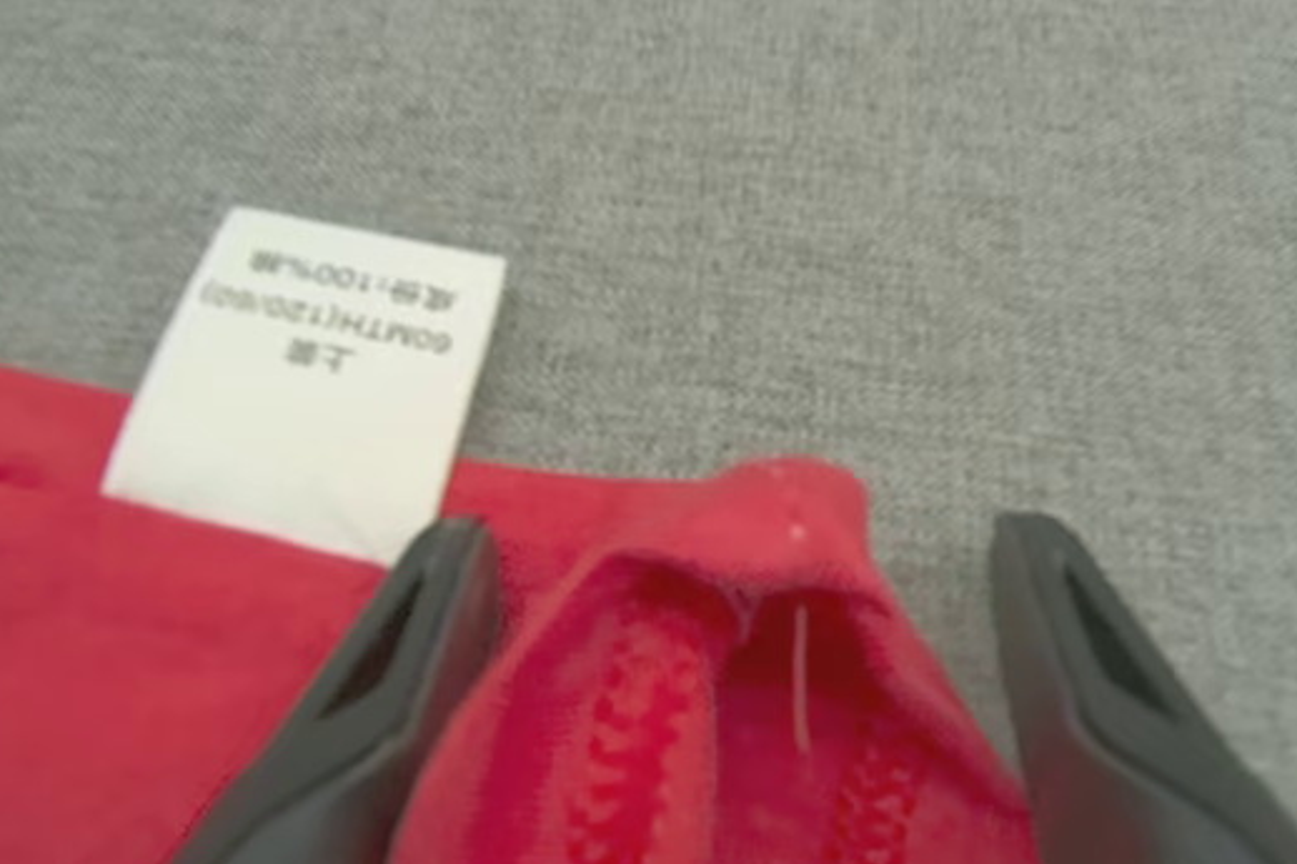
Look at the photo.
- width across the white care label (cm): 2.8
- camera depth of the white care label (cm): 10.8
